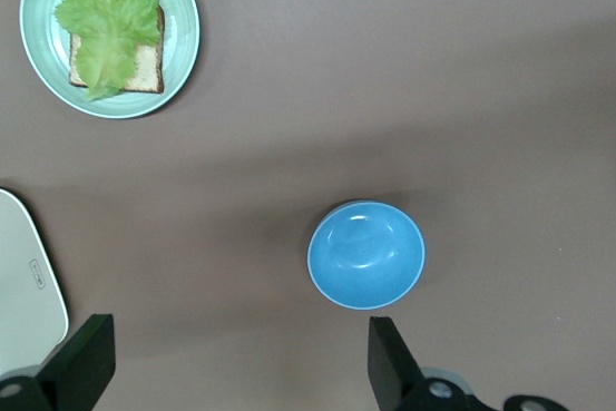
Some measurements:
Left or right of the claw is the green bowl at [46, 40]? left
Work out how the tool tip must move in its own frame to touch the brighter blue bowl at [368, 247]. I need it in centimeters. right 13.2 cm, down 7.7 cm and forward 37.3 cm
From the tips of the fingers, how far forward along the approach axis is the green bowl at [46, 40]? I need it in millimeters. about 335 mm
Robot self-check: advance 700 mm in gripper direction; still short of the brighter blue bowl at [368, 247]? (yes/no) no
